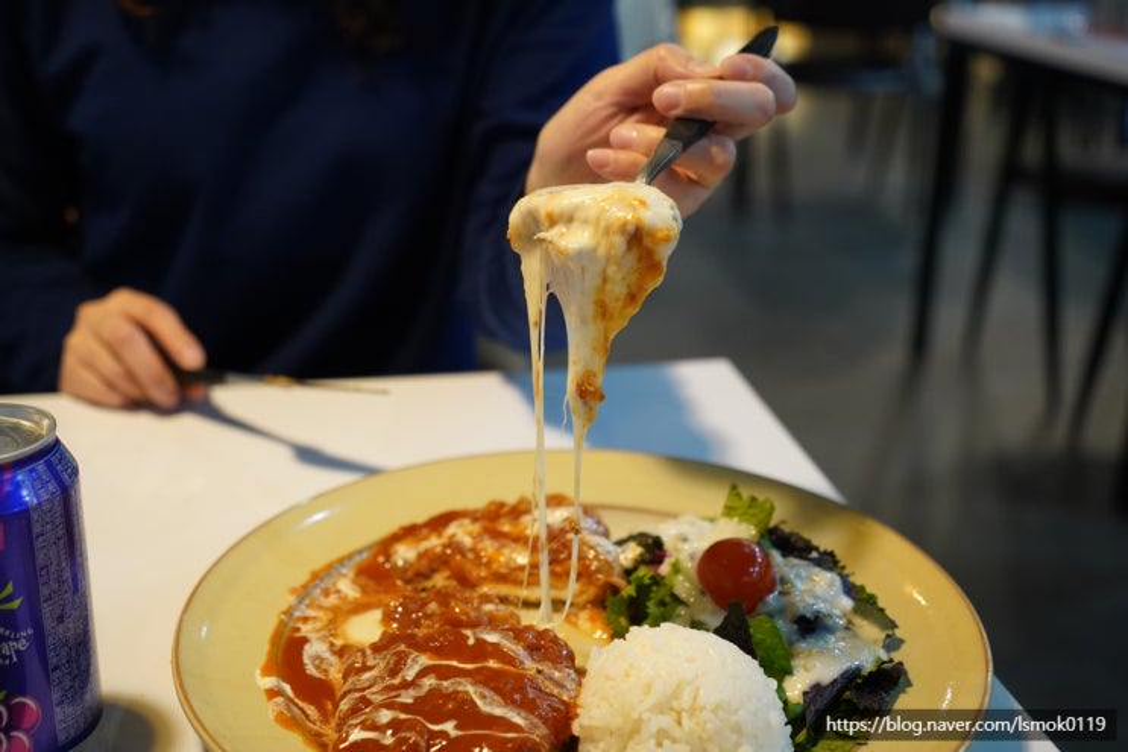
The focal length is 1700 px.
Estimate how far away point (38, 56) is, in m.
0.89
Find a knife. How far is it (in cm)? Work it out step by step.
Position in the image: (261, 380)
Edge pixels: (169, 368), (386, 389)
Size in the image = sqrt((386 - 169)**2 + (389 - 368)**2) = 218 px
True size ~ 10.5 cm
Depth = focal length * true size / size in the image = 1700 * 10.5 / 218 = 81.9 cm
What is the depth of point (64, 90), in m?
0.90
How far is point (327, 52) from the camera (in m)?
0.90
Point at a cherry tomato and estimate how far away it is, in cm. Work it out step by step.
Position in the image: (737, 573)
Edge pixels: (700, 558), (775, 588)
Size in the image = sqrt((775 - 700)**2 + (588 - 558)**2) = 81 px
True size ~ 3.0 cm
Depth = focal length * true size / size in the image = 1700 * 3.0 / 81 = 63.0 cm
